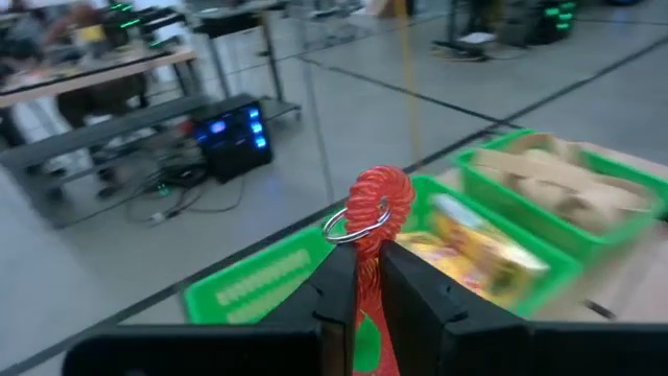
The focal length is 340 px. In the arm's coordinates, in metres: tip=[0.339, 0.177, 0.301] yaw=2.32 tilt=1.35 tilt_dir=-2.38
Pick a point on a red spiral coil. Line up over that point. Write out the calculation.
Red spiral coil: pixel (376, 209)
Spot straight below the gripper: (368, 250)
Gap right in the picture: about 0.003 m
Gap up in the picture: about 0.005 m
Picture right, in the arm's axes = (cos(yaw), sin(yaw)) = (cos(2.32), sin(2.32)) = (-0.681, 0.732)
Picture up, in the arm's axes = (-sin(yaw), cos(yaw)) = (-0.732, -0.681)
Move = gap right * picture right + gap up * picture up = 0.003 * (-0.681, 0.732) + 0.005 * (-0.732, -0.681) = (-0.006, -0.001) m
Goal = tip + move = (0.339, 0.177) + (-0.006, -0.001) = (0.333, 0.176) m
Distance to move = sqrt((-0.006)^2 + (-0.001)^2) = 0.006 m
Lined up before moving (within 0.02 m)? 0.006 < 0.02, so yes
